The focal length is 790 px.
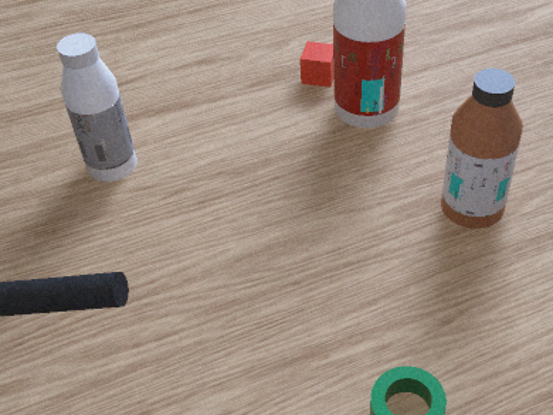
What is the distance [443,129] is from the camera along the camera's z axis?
2.440 ft

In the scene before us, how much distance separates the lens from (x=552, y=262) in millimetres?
628

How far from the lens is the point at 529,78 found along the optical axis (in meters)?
0.788

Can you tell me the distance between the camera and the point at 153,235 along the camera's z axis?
2.213ft

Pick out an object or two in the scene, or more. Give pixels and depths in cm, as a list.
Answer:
- bottle (482, 152): 59.4 cm
- block (316, 64): 77.9 cm

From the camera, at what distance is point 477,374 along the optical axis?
563 mm

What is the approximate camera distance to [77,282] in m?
0.490
